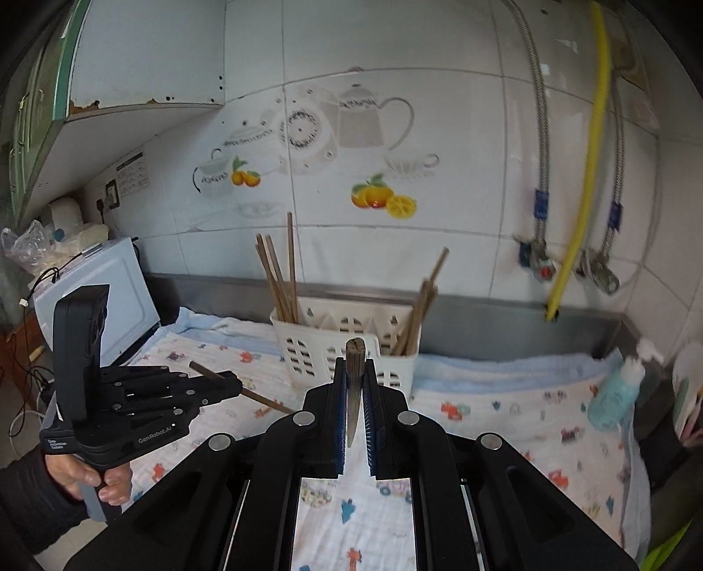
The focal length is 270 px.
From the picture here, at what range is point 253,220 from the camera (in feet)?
1.516

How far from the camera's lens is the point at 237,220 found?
0.472 meters

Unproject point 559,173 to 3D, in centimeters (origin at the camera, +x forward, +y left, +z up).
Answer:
(27.8, -30.8, 18.6)

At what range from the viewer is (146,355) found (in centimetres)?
48.5

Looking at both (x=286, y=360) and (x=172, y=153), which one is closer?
(x=286, y=360)

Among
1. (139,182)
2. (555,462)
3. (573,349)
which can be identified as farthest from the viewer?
(139,182)

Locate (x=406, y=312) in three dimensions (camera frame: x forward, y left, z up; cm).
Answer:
(35.5, -7.4, -1.7)

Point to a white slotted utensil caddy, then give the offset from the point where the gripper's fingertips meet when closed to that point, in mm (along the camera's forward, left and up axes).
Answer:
(334, 347), offset (205, 21, -24)

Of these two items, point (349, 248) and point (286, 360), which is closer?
point (286, 360)

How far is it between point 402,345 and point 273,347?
0.294 meters

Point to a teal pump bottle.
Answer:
(615, 395)

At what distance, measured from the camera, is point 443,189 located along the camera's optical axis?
1.158 feet

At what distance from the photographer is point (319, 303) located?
38.6 centimetres

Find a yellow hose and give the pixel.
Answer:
(588, 176)

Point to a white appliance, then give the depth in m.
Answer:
[127, 298], 0.489 m

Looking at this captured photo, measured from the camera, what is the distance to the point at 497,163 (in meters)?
0.308

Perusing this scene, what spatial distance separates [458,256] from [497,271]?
7.1 centimetres

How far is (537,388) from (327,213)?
1.517 ft

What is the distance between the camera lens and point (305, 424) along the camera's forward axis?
2.97 inches

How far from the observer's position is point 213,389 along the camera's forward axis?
0.615 ft

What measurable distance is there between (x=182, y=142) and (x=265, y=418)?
548 millimetres
